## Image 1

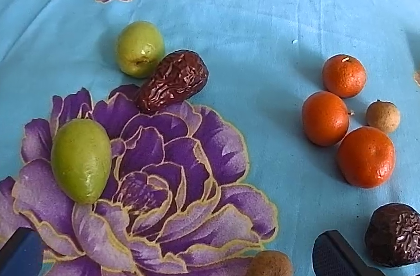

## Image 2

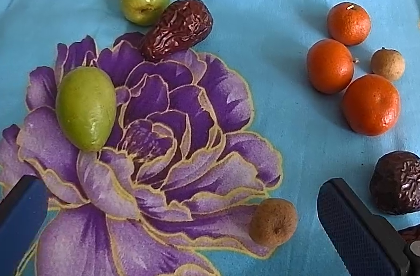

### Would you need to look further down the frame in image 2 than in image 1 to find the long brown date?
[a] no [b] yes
a

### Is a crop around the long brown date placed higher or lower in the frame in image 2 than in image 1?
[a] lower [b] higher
b

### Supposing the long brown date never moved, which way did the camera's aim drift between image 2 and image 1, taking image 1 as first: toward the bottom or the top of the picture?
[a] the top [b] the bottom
b

